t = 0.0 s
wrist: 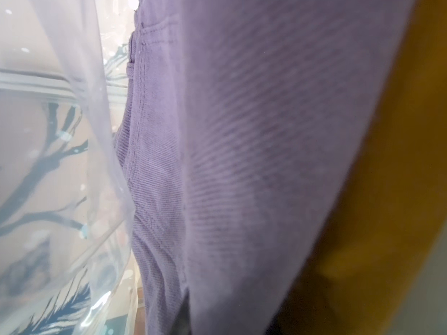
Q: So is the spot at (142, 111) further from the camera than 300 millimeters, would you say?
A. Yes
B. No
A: B.
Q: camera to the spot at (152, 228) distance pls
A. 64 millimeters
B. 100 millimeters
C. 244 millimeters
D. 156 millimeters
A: D.
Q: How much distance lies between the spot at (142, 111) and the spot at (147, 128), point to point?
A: 14 millimeters
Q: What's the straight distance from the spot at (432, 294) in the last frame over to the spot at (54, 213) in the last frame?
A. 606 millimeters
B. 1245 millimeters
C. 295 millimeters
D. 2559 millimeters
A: A.
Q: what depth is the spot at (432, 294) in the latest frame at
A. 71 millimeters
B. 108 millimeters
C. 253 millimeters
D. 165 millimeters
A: A.
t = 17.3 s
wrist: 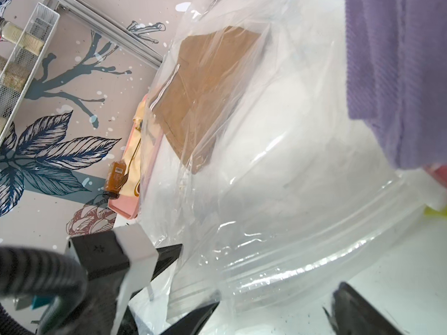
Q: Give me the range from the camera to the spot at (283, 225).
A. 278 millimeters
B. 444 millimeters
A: A.
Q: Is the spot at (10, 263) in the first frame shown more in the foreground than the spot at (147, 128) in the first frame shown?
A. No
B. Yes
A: A.
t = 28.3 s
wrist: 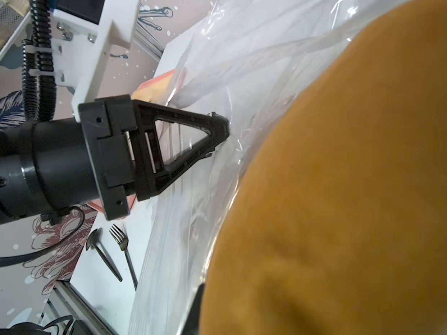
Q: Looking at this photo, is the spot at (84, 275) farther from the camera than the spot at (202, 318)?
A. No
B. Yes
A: B.
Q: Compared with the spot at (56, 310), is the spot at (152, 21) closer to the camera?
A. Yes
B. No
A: B.
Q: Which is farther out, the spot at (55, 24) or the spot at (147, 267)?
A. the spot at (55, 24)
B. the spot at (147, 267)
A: B.
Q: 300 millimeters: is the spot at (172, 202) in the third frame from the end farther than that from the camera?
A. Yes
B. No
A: B.
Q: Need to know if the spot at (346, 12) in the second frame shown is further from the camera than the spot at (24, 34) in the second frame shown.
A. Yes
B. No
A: B.
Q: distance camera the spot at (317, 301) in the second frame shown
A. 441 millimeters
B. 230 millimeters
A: B.
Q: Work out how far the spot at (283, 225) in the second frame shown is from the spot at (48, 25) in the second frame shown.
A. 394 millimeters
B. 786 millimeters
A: B.
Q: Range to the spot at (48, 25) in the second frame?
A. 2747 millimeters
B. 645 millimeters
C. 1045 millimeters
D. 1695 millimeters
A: B.
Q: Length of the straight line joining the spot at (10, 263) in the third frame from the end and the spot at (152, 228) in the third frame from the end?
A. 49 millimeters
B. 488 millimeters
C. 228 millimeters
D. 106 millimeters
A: B.
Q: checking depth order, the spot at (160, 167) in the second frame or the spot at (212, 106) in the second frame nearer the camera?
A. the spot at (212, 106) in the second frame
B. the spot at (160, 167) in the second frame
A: A.
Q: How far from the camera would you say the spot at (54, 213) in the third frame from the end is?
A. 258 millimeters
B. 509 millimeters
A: B.
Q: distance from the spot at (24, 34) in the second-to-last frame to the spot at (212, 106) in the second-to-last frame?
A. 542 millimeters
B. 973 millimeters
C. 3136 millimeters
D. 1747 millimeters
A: A.
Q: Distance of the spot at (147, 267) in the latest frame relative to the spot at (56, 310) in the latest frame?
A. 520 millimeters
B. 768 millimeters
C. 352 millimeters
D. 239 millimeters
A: C.
